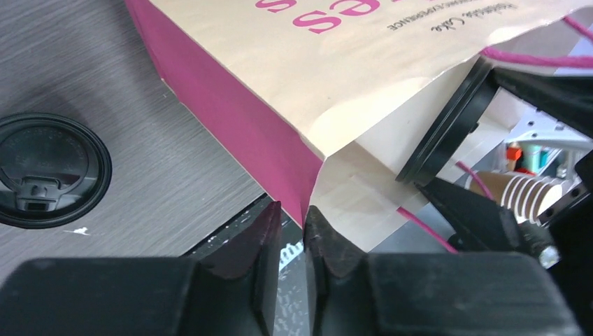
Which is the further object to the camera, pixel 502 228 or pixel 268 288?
pixel 502 228

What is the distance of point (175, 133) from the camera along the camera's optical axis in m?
0.34

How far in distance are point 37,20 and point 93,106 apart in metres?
0.08

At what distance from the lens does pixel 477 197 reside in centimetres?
21.1

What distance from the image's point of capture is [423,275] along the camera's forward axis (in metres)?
0.03

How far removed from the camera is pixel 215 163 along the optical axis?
375mm

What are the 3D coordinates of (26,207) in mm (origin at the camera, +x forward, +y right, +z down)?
(243, -219, 31)

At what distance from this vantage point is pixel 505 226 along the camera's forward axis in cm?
19.7

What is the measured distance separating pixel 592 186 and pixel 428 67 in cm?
15.7

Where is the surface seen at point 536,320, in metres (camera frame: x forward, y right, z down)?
(0.029, 0.023, 0.015)

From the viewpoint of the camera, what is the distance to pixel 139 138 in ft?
1.05

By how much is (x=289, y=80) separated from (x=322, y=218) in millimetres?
53

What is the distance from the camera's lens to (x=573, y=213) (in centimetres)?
18.6

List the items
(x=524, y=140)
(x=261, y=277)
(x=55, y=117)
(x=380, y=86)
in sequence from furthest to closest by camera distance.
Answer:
(x=524, y=140) > (x=55, y=117) > (x=380, y=86) > (x=261, y=277)

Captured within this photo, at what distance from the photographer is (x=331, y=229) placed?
0.10 metres

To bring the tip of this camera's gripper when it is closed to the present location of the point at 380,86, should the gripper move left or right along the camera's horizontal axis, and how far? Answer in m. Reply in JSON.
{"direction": "right", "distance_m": 0.028}

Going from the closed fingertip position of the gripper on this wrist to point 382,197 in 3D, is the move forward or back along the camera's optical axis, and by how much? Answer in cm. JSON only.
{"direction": "forward", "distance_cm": 6.3}

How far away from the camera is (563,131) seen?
0.39 metres

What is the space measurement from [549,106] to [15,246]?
432mm

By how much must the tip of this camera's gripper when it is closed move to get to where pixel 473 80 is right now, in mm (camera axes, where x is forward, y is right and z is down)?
(17, 101, -67)

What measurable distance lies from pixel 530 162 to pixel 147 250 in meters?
0.95

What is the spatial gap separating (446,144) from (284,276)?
1.220 ft

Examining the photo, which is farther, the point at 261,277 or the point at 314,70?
the point at 314,70

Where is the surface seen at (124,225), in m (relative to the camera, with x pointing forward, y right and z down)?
(0.337, -0.193, 0.062)

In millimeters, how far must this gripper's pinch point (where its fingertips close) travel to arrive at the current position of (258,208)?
287

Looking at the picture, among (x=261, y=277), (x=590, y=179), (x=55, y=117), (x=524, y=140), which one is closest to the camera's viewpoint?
(x=261, y=277)

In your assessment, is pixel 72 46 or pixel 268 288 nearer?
pixel 268 288
